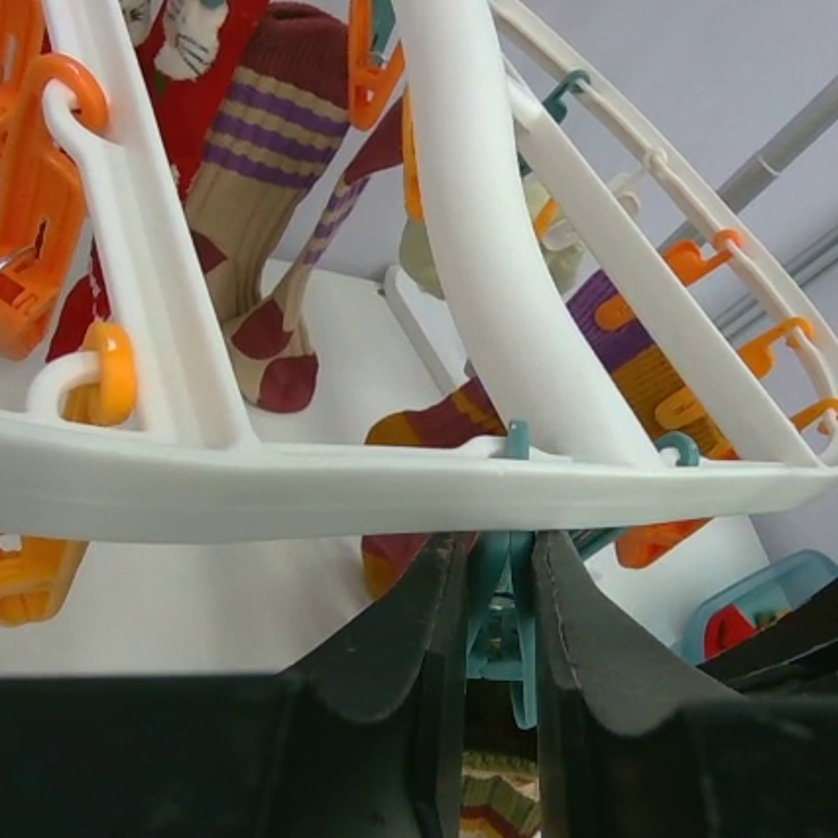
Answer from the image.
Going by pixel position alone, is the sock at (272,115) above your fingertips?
yes

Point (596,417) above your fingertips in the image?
yes

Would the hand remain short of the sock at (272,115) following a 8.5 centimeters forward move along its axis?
yes

